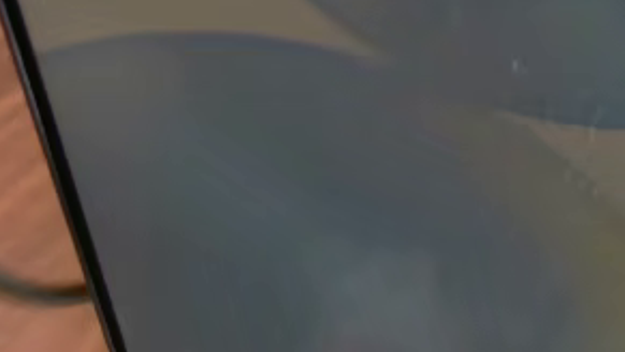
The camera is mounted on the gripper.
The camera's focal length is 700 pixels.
Depth of the spot at (82, 157) from the viewer? (Unit: cm) -> 7.0
the depth at the spot at (190, 129)? (Unit: cm) -> 6.7
Distance of the spot at (531, 204) from the lens? (Unit: cm) -> 6.2
Tell me the distance from the viewpoint to the spot at (213, 295). (Unit: cm) -> 7.4
Tell me the distance from the viewpoint to the spot at (591, 297). (Unit: cm) -> 6.4
